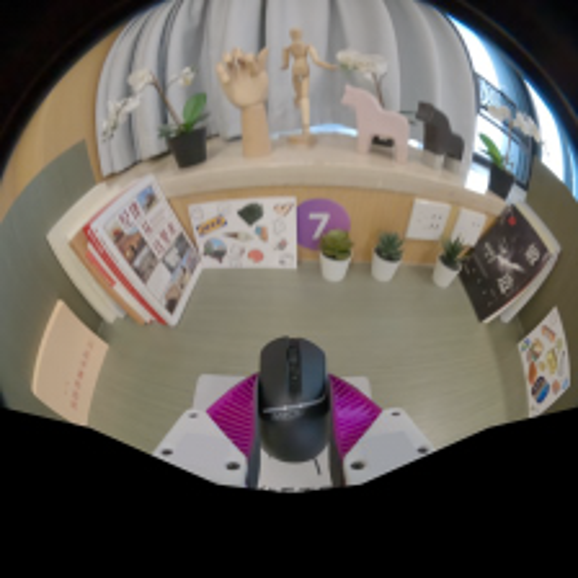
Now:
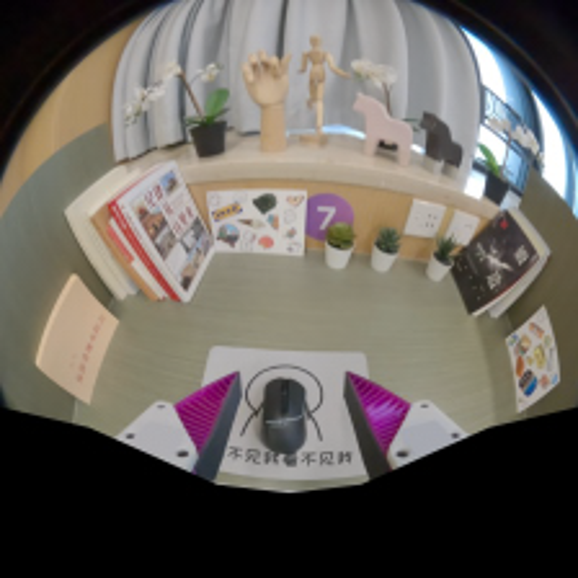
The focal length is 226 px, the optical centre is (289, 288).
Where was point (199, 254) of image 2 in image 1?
[185, 272]
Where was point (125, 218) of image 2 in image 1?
[99, 241]
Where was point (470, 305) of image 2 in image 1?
[481, 312]
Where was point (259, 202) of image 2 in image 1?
[244, 213]
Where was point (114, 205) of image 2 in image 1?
[89, 228]
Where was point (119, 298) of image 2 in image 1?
[109, 321]
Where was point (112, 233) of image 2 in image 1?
[91, 257]
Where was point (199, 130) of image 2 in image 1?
[178, 139]
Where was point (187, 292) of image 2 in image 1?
[172, 315]
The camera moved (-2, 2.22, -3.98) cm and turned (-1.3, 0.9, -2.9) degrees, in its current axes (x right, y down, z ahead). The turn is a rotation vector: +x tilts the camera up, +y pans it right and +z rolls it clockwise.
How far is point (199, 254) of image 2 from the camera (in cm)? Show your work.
Match in image 1: (185, 272)
Lens distortion: too large to triangulate
Depth by eye: about 45.4 cm
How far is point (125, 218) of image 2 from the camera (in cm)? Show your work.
Match in image 1: (99, 241)
Lens distortion: too large to triangulate
Depth by eye: about 26.6 cm
